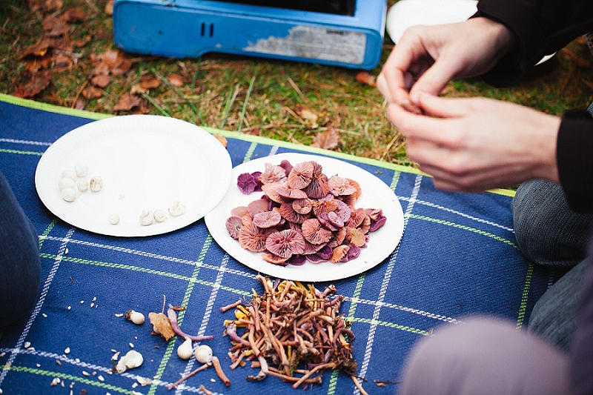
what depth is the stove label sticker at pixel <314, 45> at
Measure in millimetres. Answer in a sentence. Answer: The stove label sticker at pixel <314, 45> has a depth from the camera of 1161 millimetres.
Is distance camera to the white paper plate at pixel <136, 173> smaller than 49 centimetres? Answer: no
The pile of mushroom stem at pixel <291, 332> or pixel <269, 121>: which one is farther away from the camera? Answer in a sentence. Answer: Of the two, the pile of mushroom stem at pixel <291, 332> and pixel <269, 121>, the farther is pixel <269, 121>.
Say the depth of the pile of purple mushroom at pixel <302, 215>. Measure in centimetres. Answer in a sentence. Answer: Seen from the camera, the pile of purple mushroom at pixel <302, 215> lies at a depth of 87 centimetres.
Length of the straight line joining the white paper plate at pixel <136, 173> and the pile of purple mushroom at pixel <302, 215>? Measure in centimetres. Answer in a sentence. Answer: As the crow flies, the white paper plate at pixel <136, 173> to the pile of purple mushroom at pixel <302, 215> is 22 centimetres.
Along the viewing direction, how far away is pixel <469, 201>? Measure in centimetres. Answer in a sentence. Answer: The depth of pixel <469, 201> is 95 centimetres.
